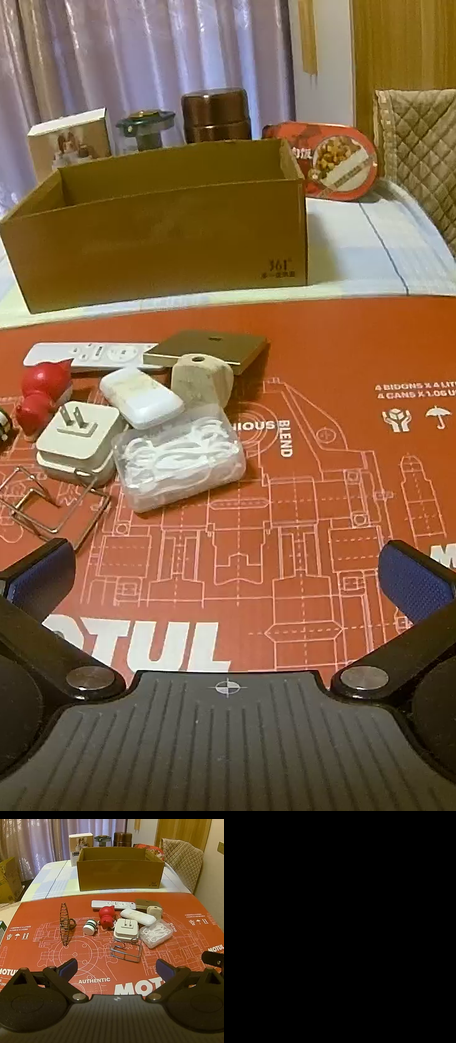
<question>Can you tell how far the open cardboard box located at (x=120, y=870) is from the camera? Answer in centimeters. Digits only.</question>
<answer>43.0</answer>
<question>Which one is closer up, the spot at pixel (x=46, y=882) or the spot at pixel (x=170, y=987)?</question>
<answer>spot at pixel (x=170, y=987)</answer>
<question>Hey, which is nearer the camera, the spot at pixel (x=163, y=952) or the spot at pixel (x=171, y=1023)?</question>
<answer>spot at pixel (x=171, y=1023)</answer>
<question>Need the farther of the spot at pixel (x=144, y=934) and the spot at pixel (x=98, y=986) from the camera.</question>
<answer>spot at pixel (x=144, y=934)</answer>
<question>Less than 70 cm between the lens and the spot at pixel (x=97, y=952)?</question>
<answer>Yes</answer>
